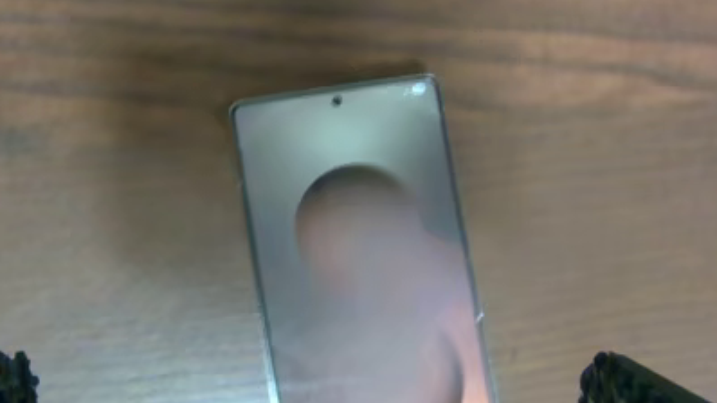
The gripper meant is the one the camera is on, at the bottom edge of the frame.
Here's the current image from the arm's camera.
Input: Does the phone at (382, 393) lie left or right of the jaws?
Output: Going by the photo, right.
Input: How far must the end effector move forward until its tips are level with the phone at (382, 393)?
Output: 85 mm more.
